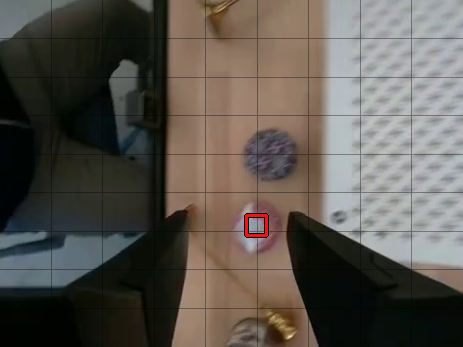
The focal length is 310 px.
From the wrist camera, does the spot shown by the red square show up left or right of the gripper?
In this image, the spot shown by the red square sits on the gripper's right.
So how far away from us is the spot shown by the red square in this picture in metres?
The spot shown by the red square sits 0.361 meters from the camera.
